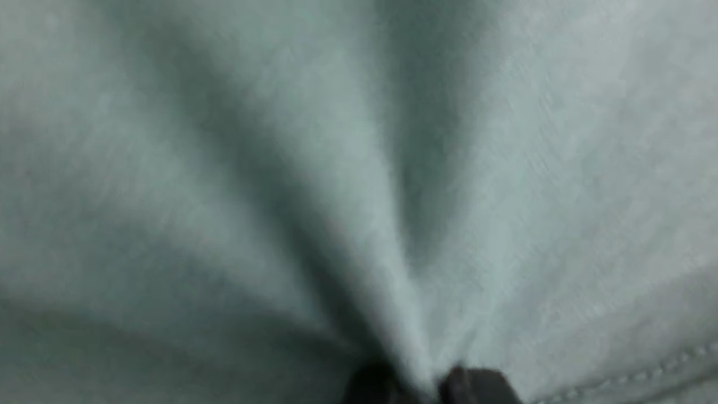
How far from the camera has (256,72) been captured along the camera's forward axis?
0.419ft

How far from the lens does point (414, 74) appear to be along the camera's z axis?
0.131 metres

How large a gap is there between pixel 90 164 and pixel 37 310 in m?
0.019

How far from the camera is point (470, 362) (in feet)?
0.438

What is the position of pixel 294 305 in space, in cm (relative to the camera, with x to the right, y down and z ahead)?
(-0.8, 1.3, 12.9)

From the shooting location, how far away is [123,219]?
127 millimetres

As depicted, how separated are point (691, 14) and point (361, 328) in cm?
6.2

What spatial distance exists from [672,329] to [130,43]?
81 millimetres

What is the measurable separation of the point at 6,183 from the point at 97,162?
1.1cm

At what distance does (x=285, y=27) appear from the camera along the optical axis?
0.128m

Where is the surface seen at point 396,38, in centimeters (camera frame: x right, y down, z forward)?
(0.5, -2.1, 13.0)

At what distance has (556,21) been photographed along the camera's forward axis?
0.436ft

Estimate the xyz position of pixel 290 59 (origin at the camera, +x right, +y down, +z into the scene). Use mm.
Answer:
(-9, -18, 128)

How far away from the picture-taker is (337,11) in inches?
5.09

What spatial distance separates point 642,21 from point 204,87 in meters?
0.059

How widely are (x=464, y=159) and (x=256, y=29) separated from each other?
1.21 inches

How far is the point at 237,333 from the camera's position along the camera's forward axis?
0.130 m

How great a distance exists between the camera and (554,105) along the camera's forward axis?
0.134 meters
